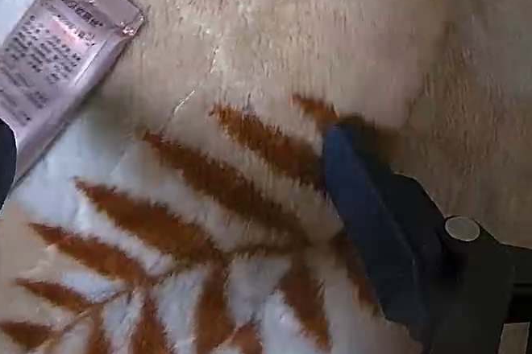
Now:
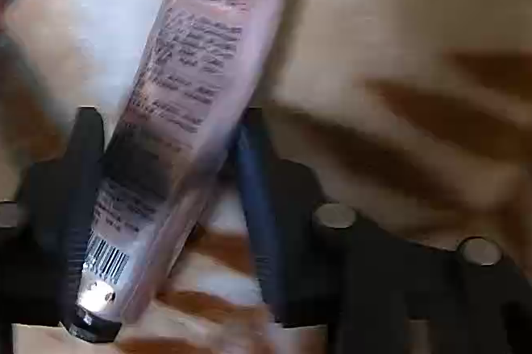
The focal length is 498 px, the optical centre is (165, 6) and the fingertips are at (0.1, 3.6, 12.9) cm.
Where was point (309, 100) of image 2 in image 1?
[157, 123]
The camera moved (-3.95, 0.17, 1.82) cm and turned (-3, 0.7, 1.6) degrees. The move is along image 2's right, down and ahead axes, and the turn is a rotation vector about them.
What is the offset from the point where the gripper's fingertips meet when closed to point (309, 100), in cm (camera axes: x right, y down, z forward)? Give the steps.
Match in image 1: (157, 123)
Lens distortion: small
Corrected for the turn = (157, 123) rotated by (3, -0.7, -1.6) degrees = (154, 96)
Disparity in x = 154 − 309 = -155 px
Pixels from centre = 154 − 165 = -11 px
Depth = (focal length × move right − pixels from centre × move ahead) ÷ disparity = (498 × (-3.95) − (-11) × 1.82) ÷ (-155) = (-1967.1 − (-20.02)) ÷ (-155) = -1947.08 ÷ (-155) = 12.6 cm
Right of the camera ≈ 3.8 cm
Down from the camera ≈ 2.5 cm
From the fingertips = (right, down, depth) − fingertips = (3.8, 2.5, 12.6) − (0.1, 3.6, 12.9) = (3.7, -1.1, -0.3) cm
Would closing now pinch that exact spot? maybe
